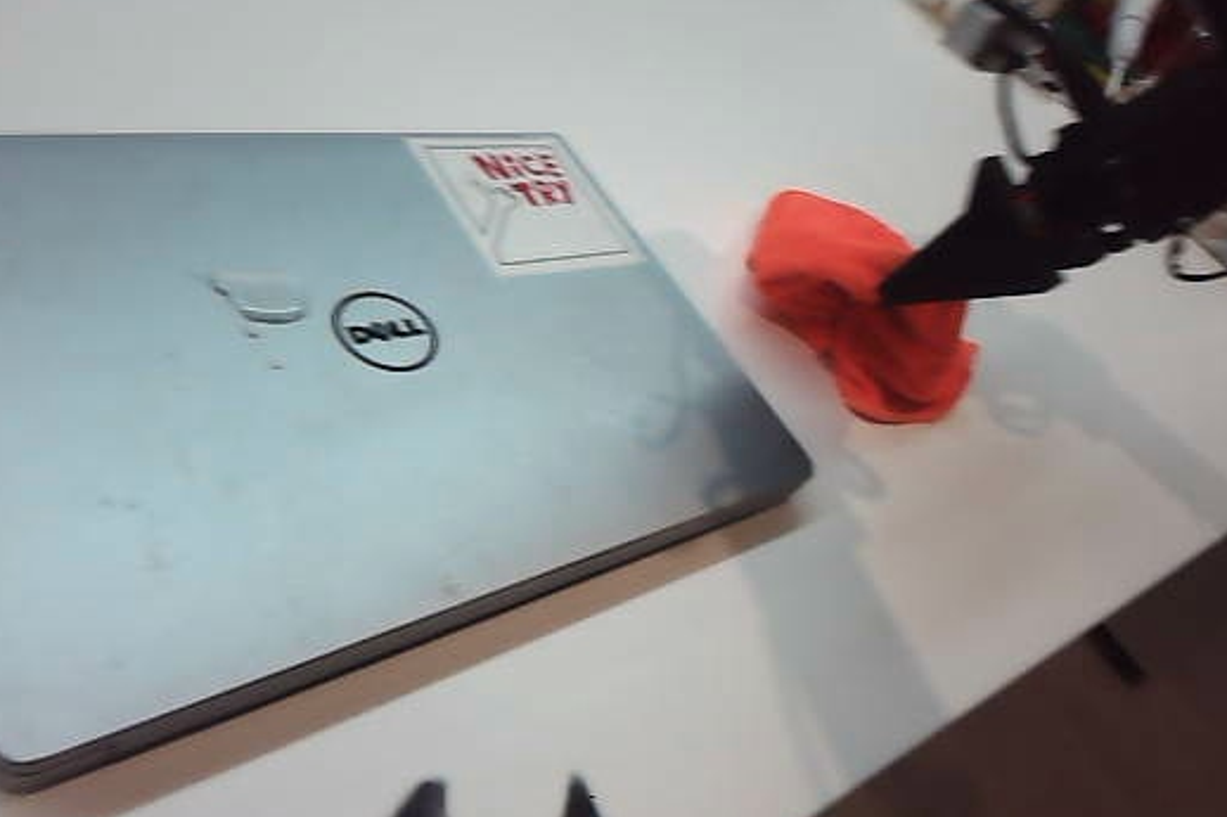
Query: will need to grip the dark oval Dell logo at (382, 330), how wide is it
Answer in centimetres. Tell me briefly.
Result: Somewhere near 3.9 cm.
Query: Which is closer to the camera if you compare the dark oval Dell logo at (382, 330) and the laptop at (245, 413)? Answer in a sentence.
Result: The closer one is the laptop.
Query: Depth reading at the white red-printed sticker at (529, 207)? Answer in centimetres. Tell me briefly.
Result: About 50.5 cm.
